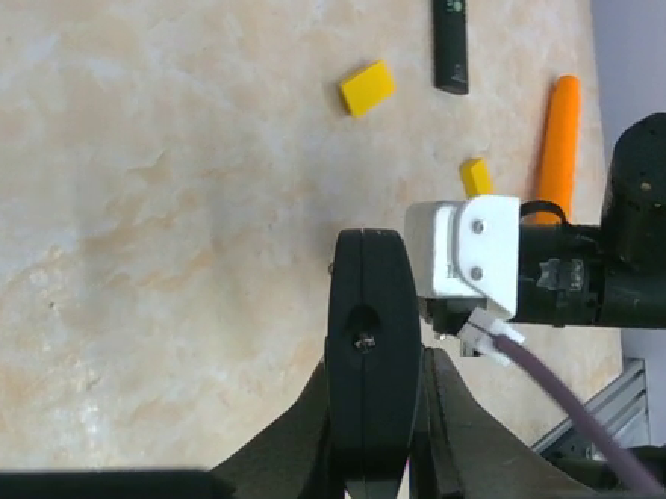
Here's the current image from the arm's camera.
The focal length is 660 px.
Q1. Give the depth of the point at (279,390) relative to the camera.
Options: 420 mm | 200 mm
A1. 420 mm

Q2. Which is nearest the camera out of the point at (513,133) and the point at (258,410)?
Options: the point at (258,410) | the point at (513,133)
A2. the point at (258,410)

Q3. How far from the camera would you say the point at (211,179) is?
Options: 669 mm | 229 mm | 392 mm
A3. 392 mm

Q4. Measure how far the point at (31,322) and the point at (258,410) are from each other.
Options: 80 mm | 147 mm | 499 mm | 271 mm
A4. 147 mm

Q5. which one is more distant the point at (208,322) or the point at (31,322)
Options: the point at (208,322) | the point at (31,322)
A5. the point at (208,322)

